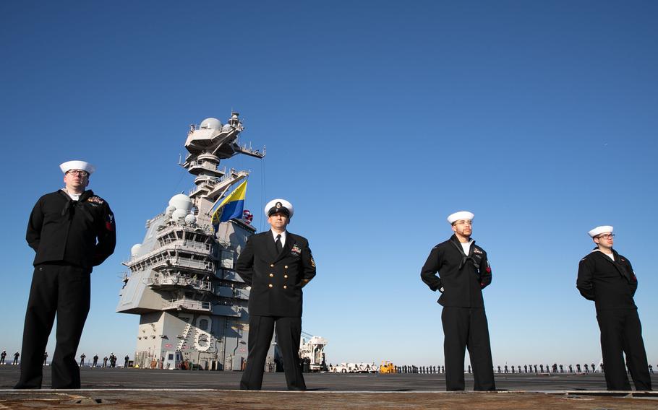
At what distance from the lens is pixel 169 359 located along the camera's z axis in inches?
1416

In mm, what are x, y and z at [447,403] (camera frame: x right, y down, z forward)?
(704, 1179, 3012)

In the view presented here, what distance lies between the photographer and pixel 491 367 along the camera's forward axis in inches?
223

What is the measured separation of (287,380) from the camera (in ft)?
18.8

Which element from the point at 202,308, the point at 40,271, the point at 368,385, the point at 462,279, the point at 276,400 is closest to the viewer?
the point at 276,400

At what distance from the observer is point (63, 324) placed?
4.98m

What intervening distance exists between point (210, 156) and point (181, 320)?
15.5 metres

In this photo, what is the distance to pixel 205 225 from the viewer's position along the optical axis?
39875mm

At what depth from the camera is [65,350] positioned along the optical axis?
4.91 m

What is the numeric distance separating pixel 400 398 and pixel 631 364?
4532 mm

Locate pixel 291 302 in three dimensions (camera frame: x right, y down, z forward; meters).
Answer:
(-0.45, 1.16, 6.01)

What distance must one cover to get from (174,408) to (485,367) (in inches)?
163

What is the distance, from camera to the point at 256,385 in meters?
5.53

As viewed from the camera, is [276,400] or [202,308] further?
[202,308]

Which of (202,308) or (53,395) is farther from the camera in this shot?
(202,308)

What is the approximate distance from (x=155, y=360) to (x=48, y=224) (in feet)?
112

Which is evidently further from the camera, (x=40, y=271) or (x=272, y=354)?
(x=272, y=354)

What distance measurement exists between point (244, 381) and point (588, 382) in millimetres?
10717

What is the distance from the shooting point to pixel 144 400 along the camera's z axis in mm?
3068

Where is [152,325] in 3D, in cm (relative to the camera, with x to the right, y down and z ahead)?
(-1311, 902, 3791)

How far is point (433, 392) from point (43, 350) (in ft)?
12.3

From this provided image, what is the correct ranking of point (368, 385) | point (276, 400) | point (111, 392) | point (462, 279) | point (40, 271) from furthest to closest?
point (368, 385) → point (462, 279) → point (40, 271) → point (111, 392) → point (276, 400)

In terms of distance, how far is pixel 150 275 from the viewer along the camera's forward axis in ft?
123
